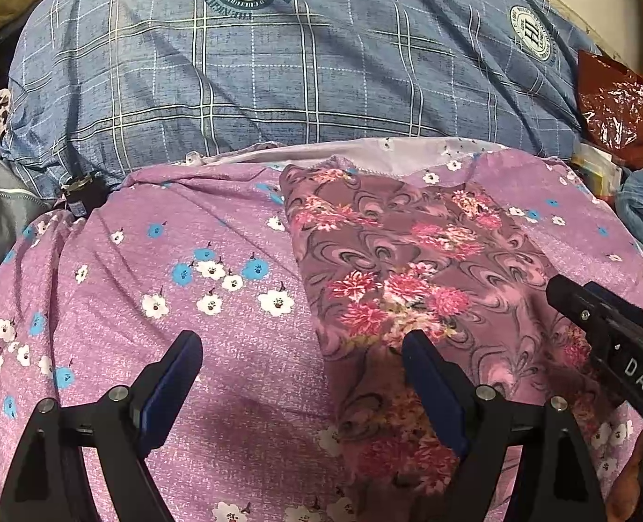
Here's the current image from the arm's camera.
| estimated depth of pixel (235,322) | 0.178 metres |
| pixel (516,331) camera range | 0.136 metres |
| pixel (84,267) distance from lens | 0.199 metres |
